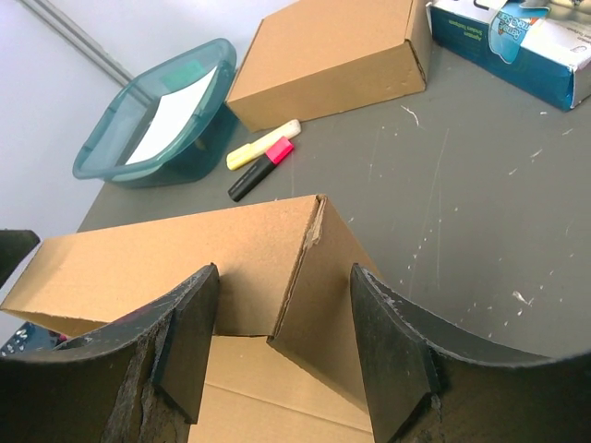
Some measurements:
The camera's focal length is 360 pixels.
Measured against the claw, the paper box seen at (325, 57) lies right.
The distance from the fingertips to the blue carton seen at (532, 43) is 0.297 meters.
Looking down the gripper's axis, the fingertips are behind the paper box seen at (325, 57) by 0.334 meters.
